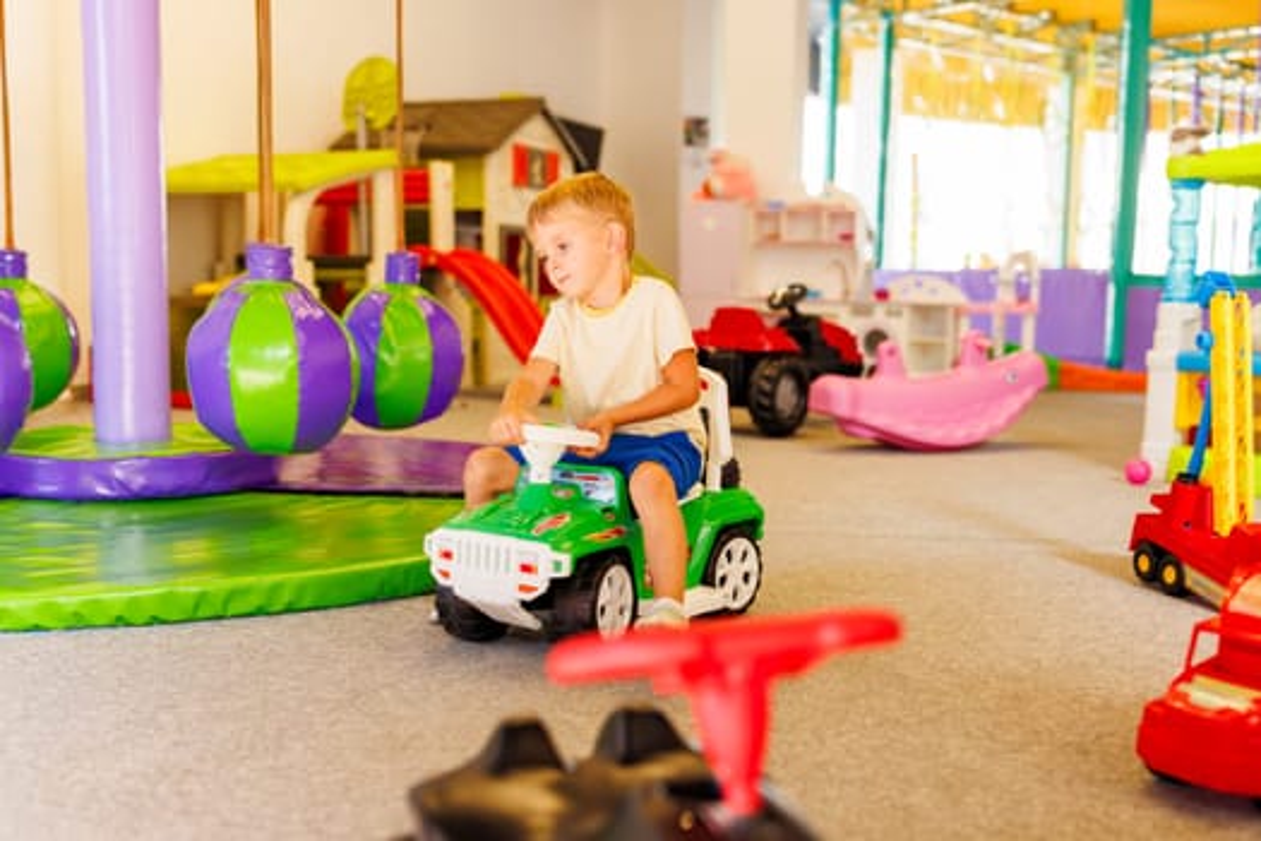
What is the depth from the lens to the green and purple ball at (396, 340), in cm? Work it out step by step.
Edges: (396, 250), (412, 427)
Actual size parallel to the image plane ≈ 38.4 cm
Size in the image = √((412 − 396)² + (427 − 250)²) = 178 px
Focal length ≈ 1380 px
Distance = focal length × actual size / size in the image = 1380 × 38.4 / 178 = 297.7 cm
